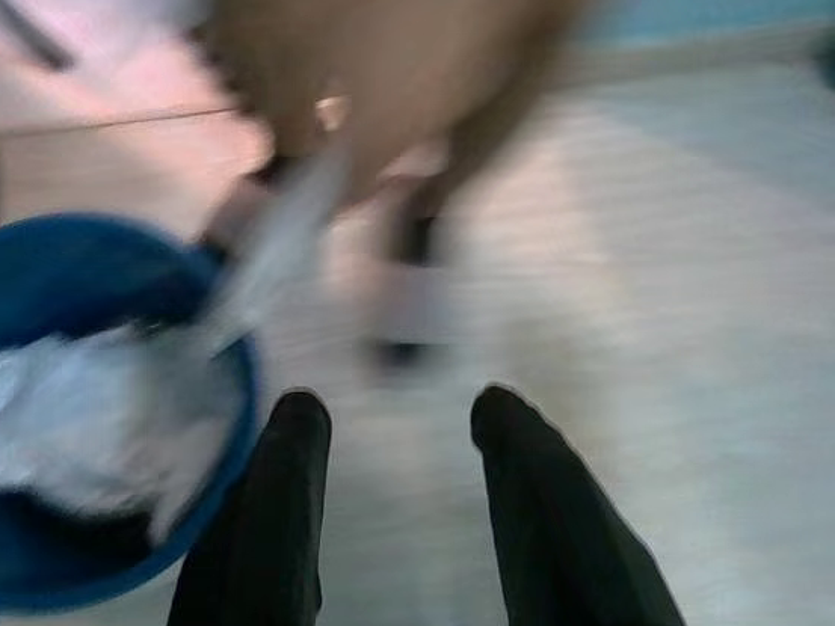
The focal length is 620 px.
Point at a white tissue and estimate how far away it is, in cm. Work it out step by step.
Pixel: (104, 424)
Opposite edges: (73, 514), (122, 328)
Size in the image = √((122 - 73)² + (514 - 328)²) = 192 px
Actual size ≈ 16.3 cm
Depth = focal length × actual size / size in the image = 620 × 16.3 / 192 = 52.6 cm
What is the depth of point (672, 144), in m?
0.817
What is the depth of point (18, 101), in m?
0.768
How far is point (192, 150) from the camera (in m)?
0.757
